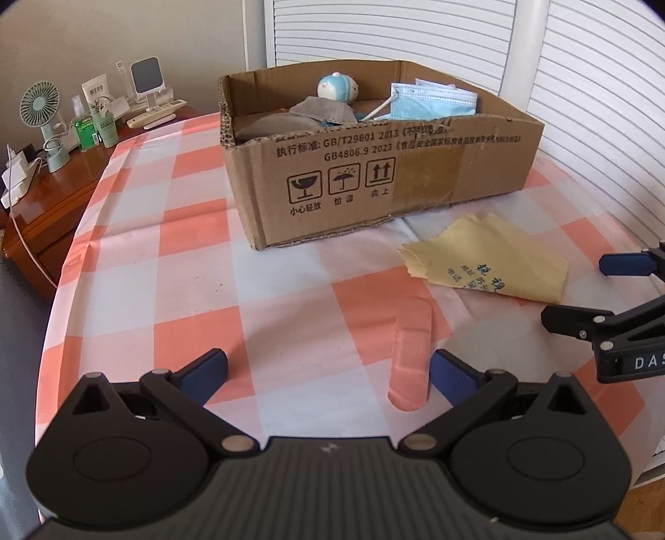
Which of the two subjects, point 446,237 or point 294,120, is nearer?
point 446,237

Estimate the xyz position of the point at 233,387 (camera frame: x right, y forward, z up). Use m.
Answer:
(-0.048, 0.143, -0.054)

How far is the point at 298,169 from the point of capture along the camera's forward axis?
0.162 metres

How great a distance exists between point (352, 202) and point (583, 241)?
22.2cm

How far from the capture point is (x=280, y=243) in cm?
20.0

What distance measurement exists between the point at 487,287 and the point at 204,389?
16.4 cm

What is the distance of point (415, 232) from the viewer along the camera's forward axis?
8.48 inches

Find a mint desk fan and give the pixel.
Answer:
(42, 124)

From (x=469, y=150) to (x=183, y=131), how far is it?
34.3 centimetres

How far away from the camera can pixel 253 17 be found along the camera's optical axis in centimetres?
67.5

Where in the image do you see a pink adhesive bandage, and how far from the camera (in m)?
(410,353), 0.154 m

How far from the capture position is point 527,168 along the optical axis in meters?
0.226

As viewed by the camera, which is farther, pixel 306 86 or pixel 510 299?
pixel 306 86

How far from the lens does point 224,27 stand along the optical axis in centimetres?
65.8

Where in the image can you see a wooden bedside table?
(54,178)

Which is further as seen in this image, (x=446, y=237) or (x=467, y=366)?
(x=446, y=237)

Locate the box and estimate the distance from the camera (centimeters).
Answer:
[374, 182], 18.8 centimeters

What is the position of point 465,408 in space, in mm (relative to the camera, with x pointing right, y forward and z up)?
(36, 71, -34)

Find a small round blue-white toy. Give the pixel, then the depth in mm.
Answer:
[336, 87], 315 mm

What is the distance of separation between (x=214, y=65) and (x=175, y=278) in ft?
2.904

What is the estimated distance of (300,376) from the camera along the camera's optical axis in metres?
0.148

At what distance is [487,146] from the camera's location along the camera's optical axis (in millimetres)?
193
